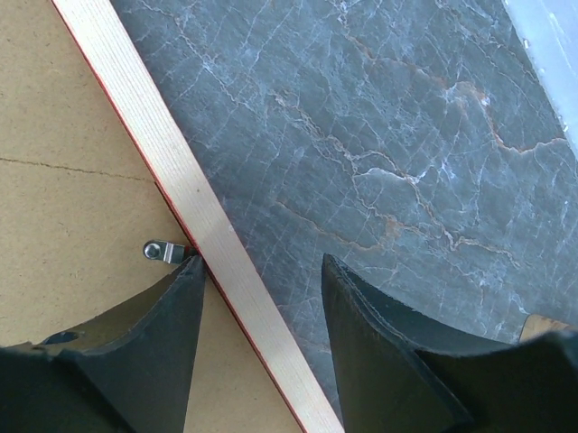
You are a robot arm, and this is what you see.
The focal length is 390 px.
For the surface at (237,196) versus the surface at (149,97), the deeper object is the surface at (237,196).
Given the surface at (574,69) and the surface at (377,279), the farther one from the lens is the surface at (574,69).
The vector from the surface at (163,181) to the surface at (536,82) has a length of 22.9 centimetres.
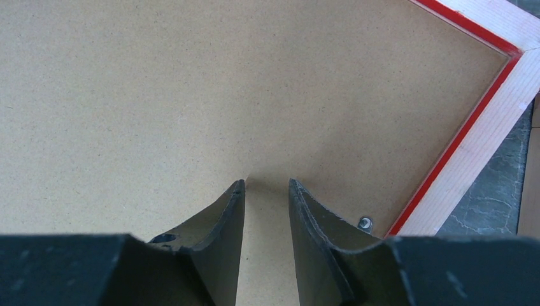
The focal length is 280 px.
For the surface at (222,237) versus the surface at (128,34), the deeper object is the surface at (128,34).
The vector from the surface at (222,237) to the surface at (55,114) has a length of 15.2 centimetres.
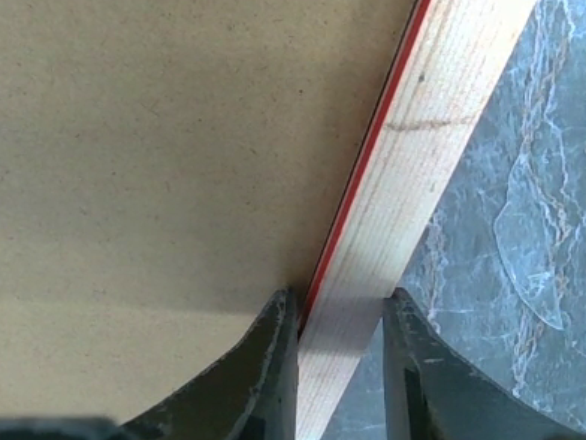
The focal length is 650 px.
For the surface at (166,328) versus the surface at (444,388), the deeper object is the surface at (166,328).
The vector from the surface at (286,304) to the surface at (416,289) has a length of 4.4 centimetres.
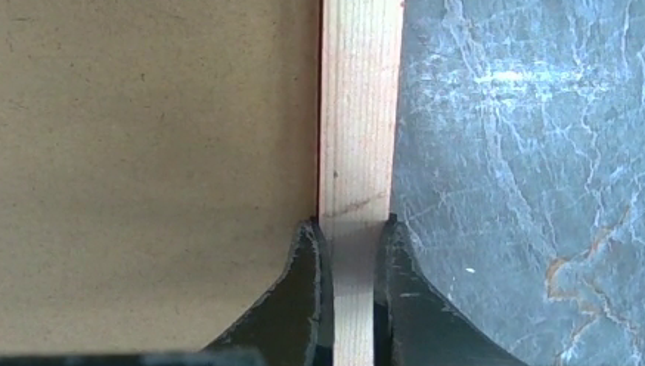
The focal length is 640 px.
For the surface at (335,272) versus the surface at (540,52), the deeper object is the surface at (540,52).
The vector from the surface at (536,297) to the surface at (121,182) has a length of 11.3 centimetres.
